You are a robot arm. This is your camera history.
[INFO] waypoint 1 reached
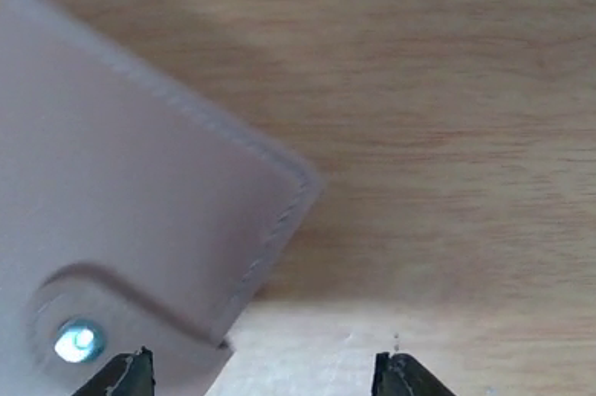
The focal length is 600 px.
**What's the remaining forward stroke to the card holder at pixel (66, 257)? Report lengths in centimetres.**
2.9 cm.

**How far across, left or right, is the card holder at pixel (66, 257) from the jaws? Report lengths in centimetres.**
Left by 4.0 cm.

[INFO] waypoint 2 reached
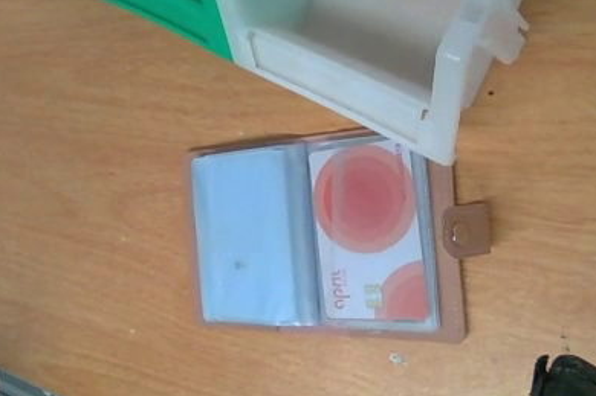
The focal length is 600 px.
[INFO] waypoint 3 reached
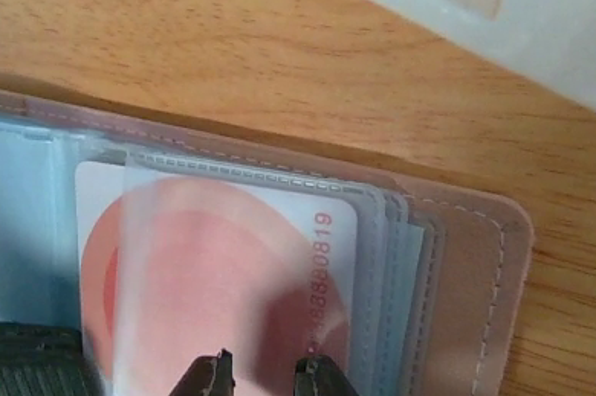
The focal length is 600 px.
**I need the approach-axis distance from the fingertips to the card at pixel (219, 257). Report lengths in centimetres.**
1.4 cm.

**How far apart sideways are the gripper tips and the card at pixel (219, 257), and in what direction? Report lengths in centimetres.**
Left by 0.8 cm.

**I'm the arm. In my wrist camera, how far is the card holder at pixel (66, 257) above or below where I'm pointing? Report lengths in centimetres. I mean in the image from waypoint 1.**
Up by 0.5 cm.

